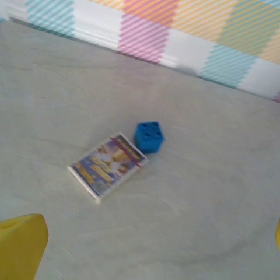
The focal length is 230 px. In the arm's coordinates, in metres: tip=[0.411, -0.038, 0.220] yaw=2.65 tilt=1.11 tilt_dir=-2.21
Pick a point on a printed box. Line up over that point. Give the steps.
Printed box: at (108, 164)
Where the gripper would land: (110, 278)
Offset right in the image ≈ -0.020 m
Offset up in the image ≈ 0.126 m
Image right, in the arm's axes = (cos(yaw), sin(yaw)) = (cos(2.65), sin(2.65)) = (-0.882, 0.472)
Image up, in the arm's axes = (-sin(yaw), cos(yaw)) = (-0.472, -0.882)
Move = offset right × image right + offset up × image up = -0.020 × (-0.882, 0.472) + 0.126 × (-0.472, -0.882) = (-0.042, -0.121) m
New position = tip + move = (0.411, -0.038) + (-0.042, -0.121) = (0.369, -0.159) m
Length of the move = √((-0.042)² + (-0.121)²) = 0.128 m
Lined up before the move (within 0.02 m)? 0.128 ≥ 0.02, so no
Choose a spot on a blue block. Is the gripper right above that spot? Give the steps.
Blue block: at (149, 136)
Where the gripper would land: (110, 278)
Offset right in the image ≈ 0.029 m
Offset up in the image ≈ 0.166 m
Image right, in the arm's axes = (cos(yaw), sin(yaw)) = (cos(2.65), sin(2.65)) = (-0.882, 0.472)
Image up, in the arm's axes = (-sin(yaw), cos(yaw)) = (-0.472, -0.882)
Move = offset right × image right + offset up × image up = 0.029 × (-0.882, 0.472) + 0.166 × (-0.472, -0.882) = (-0.104, -0.133) m
New position = tip + move = (0.411, -0.038) + (-0.104, -0.133) = (0.307, -0.171) m
Length of the move = √((-0.104)² + (-0.133)²) = 0.169 m
Lined up (within 0.02 m)? 0.169 ≥ 0.02, so no
